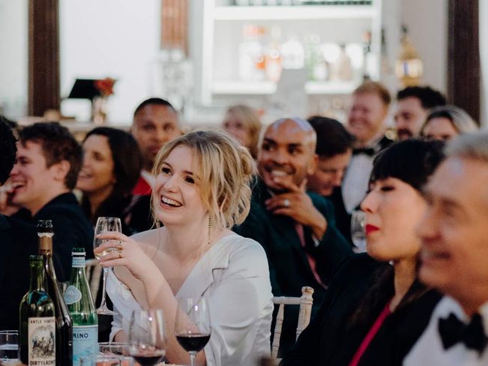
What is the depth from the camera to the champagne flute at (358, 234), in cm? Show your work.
Opposite edges: (356, 209), (359, 253)
Actual span parallel to the image plane ≈ 17.4 cm
Apparent span = √((359 - 356)² + (253 - 209)²) = 44 px
Focal length ≈ 1560 px
Distance = focal length · actual span / apparent span = 1560 · 17.4 / 44 = 616.9 cm
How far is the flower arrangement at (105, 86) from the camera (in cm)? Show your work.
Opposite edges: (94, 82), (116, 82)
Actual span parallel to the image plane ≈ 14.3 cm
Apparent span = 116 - 94 = 22 px
Distance = focal length · actual span / apparent span = 1560 · 14.3 / 22 = 1014.0 cm
